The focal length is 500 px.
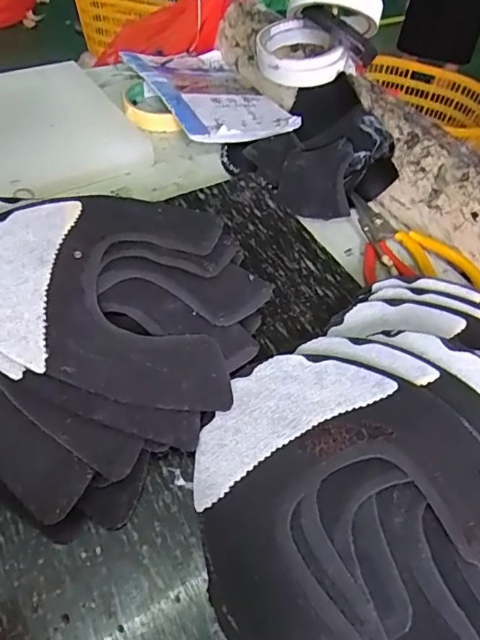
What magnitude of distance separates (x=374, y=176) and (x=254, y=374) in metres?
0.273

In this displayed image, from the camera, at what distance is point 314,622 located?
0.808 feet

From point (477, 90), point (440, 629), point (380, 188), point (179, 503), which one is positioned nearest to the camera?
point (440, 629)

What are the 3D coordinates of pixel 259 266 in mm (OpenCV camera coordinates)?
(16, -44, 409)

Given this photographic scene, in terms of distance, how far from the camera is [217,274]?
14.08 inches

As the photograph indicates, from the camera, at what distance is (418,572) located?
254 mm

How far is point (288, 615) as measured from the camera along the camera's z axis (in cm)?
24.9

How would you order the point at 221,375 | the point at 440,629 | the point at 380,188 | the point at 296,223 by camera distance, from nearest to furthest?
the point at 440,629 → the point at 221,375 → the point at 296,223 → the point at 380,188

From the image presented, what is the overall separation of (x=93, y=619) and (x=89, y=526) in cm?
4.5

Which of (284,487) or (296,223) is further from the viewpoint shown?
(296,223)

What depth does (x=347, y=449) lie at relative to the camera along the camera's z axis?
29.3 centimetres

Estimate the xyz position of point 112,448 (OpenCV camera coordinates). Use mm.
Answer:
(-72, 72, 283)

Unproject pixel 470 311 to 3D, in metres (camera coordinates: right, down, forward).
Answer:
(0.174, -0.006, 0.380)

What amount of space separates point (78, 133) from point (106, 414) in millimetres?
366

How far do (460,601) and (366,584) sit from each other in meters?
0.045

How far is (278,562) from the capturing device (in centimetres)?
26.4

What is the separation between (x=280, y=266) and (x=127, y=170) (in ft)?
0.674

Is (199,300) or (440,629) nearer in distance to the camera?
(440,629)

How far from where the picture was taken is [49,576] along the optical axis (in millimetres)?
260

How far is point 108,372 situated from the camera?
11.89 inches

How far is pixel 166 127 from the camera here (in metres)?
0.550

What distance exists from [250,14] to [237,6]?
0.033 meters

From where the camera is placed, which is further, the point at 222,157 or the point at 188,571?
the point at 222,157
